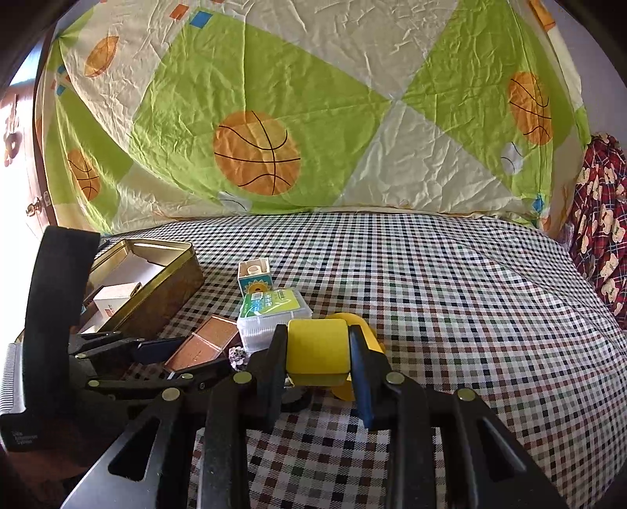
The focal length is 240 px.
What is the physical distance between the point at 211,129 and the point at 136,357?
377mm

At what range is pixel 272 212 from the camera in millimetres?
450

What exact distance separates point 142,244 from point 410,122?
0.477 m

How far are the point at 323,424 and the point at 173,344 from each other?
0.136 meters

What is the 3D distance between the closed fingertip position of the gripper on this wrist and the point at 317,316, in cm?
9.8

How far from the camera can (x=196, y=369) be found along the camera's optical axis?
136 mm

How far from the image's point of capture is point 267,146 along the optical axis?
1.182 feet

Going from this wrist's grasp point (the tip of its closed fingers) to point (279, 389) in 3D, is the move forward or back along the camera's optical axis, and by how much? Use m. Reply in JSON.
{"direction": "back", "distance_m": 0.047}

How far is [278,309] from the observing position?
16.7 cm

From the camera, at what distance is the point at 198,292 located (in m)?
0.269

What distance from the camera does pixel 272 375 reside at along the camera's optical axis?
8.1 centimetres

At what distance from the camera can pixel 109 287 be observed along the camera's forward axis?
0.665 feet

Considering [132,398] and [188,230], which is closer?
[132,398]

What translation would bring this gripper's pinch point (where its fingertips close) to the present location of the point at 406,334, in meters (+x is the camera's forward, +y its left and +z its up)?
(0.069, -0.079, -0.021)

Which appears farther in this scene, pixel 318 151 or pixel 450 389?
pixel 318 151

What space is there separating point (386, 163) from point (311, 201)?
0.483 feet

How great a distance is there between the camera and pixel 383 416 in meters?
0.065

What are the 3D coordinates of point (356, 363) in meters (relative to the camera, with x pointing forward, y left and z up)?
(0.093, -0.017, -0.039)

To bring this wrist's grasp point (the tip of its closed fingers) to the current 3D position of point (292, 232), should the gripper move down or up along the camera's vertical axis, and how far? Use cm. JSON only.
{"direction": "up", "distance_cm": 9.7}

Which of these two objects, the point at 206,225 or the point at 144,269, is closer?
the point at 144,269

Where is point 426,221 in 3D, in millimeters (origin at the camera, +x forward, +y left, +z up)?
(386, -194, 86)

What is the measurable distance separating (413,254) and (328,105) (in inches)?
10.41

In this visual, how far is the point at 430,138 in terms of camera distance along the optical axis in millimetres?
327

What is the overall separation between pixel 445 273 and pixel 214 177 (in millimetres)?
413

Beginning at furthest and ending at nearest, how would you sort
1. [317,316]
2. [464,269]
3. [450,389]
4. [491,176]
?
[491,176], [464,269], [317,316], [450,389]

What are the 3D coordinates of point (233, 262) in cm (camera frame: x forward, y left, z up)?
(32.4, 11.6, 1.0)

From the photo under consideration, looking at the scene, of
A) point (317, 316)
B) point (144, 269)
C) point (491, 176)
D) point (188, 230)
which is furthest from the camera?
point (188, 230)
